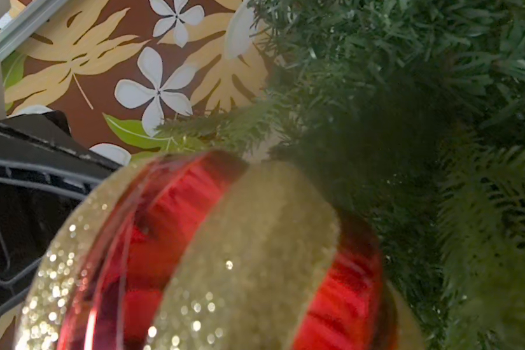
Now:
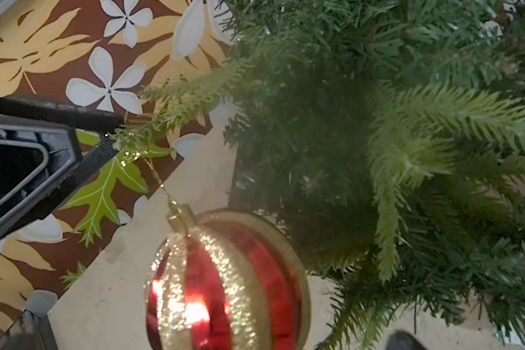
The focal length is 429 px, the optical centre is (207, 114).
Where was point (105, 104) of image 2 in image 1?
[154, 106]
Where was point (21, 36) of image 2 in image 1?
[71, 38]
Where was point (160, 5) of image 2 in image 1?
[212, 2]
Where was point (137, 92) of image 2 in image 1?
[187, 93]
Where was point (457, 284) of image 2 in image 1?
out of view
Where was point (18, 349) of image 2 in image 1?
on the gripper
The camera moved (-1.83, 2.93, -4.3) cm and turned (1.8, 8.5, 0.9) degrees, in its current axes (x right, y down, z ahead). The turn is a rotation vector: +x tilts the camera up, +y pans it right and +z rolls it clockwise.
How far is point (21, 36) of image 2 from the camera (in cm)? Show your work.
In image 1: (71, 38)
Lens distortion: small, but non-square pixels can throw off triangulation
Estimated depth ≈ 68.4 cm
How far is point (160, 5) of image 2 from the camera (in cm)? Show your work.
In image 1: (212, 2)
Lens distortion: small, but non-square pixels can throw off triangulation
Estimated depth ≈ 80.5 cm
